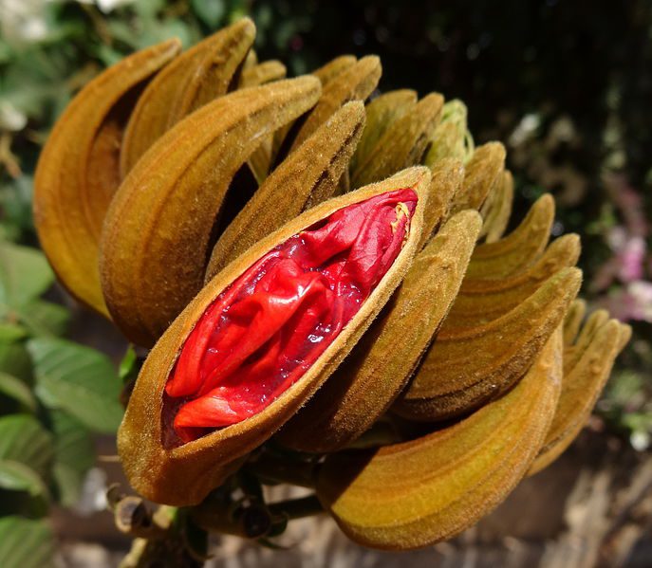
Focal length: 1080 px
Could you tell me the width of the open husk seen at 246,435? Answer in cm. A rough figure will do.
2 cm
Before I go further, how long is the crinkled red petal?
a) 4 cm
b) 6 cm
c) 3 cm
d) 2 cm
a
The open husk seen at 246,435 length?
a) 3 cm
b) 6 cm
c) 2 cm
b
